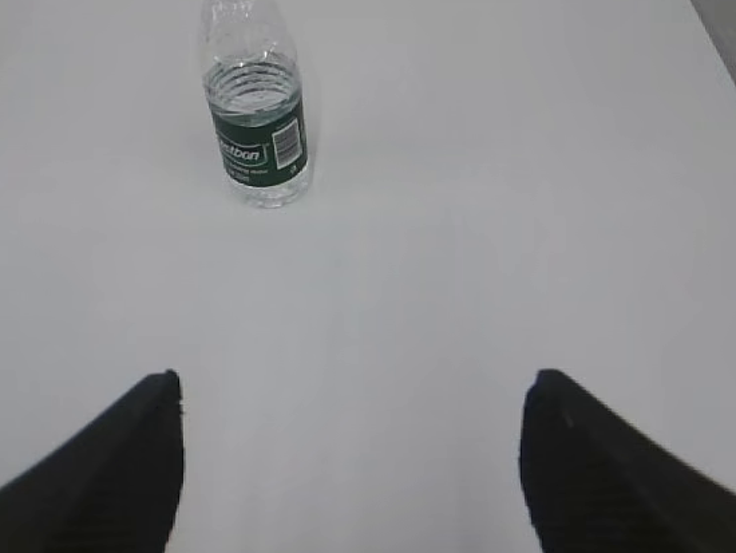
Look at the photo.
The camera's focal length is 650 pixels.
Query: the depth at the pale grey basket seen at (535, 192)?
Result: no pale grey basket visible
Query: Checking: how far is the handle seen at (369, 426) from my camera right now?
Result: not visible
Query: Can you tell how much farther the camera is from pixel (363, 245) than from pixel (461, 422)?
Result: about 7.6 cm
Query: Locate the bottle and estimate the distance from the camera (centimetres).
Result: (254, 86), 37.6 cm
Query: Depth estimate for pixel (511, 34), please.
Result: about 56.3 cm
